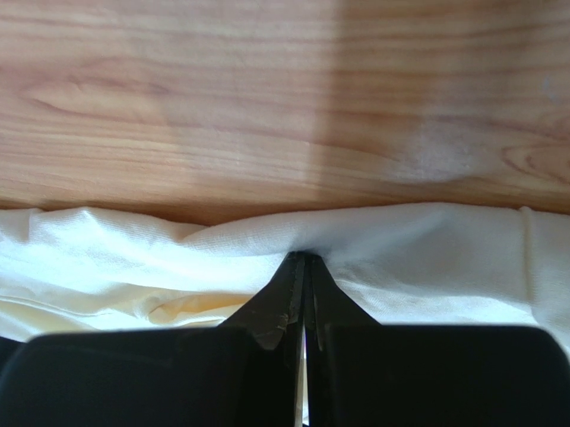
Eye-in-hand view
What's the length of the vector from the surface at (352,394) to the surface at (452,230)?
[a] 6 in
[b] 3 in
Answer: [b]
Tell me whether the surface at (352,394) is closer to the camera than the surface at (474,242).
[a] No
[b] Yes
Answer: [b]
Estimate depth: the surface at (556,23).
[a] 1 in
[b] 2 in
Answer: [b]
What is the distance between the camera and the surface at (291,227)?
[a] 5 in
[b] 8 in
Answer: [a]
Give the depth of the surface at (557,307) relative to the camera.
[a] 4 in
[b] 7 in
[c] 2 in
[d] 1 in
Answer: [a]
